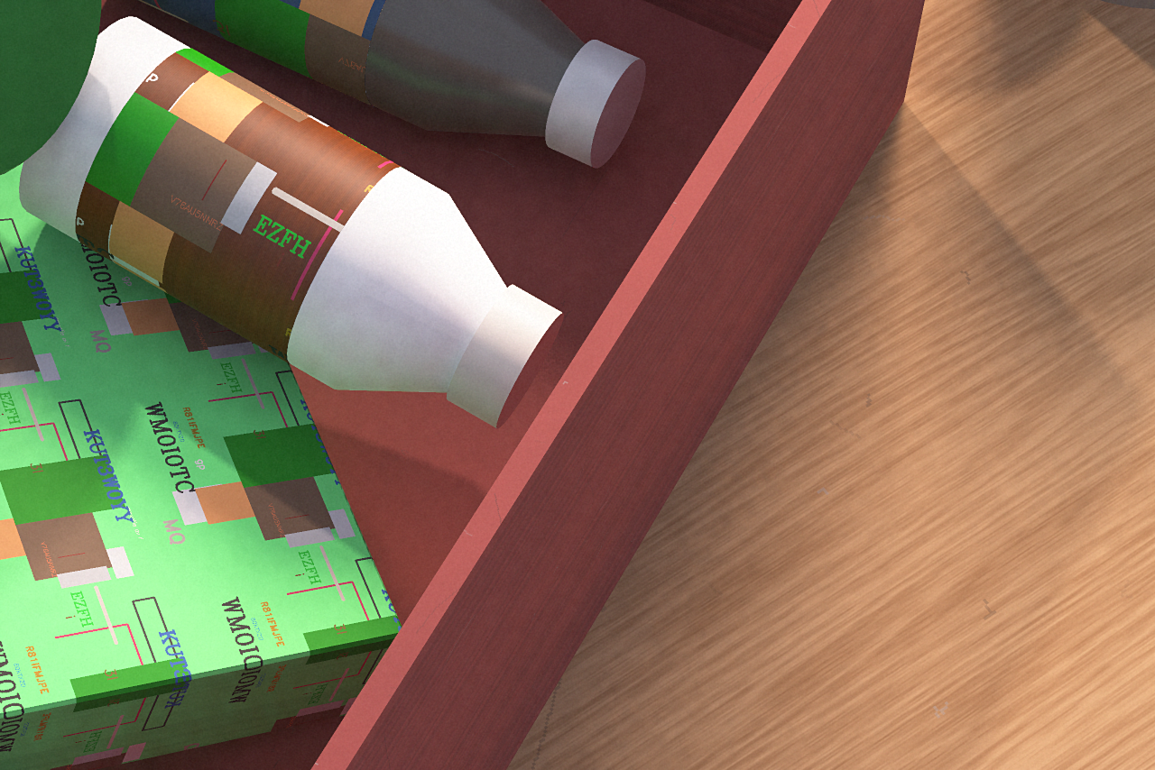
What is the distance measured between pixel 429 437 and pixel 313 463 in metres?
0.050

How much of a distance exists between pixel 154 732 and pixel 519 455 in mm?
119

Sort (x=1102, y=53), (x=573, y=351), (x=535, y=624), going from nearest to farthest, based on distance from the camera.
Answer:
1. (x=535, y=624)
2. (x=573, y=351)
3. (x=1102, y=53)

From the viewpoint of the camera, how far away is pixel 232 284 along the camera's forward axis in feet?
1.772

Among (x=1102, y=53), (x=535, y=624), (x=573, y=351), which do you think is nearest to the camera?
(x=535, y=624)

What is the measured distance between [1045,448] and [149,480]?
220 millimetres

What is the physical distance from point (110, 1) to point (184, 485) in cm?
18.6

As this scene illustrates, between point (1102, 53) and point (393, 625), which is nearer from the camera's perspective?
point (393, 625)

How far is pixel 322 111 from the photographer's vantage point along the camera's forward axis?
655mm

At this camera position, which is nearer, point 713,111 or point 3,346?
point 3,346

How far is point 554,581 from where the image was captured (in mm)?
524

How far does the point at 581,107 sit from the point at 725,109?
0.192 ft

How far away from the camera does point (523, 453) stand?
469mm

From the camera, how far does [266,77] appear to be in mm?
661

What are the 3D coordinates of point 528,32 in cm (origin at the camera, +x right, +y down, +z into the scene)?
(-1.2, -8.9, 61.8)

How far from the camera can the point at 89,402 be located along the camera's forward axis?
54.9 centimetres

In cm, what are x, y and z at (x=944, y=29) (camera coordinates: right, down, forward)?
(10.1, -9.8, 67.6)

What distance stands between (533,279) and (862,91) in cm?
9.6

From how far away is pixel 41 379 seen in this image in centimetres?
54.9

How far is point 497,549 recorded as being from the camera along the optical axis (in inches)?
18.39

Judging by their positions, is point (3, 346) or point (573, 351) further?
point (573, 351)

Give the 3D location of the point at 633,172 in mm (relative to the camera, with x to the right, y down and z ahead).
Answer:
(15, -56, 646)

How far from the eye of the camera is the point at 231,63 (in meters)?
0.663
